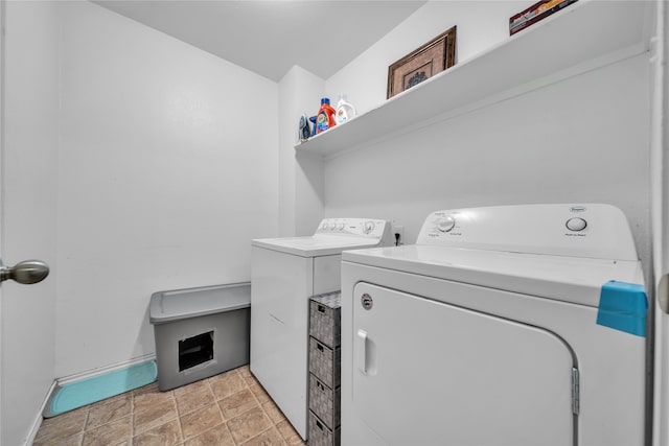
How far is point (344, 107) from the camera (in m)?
1.74
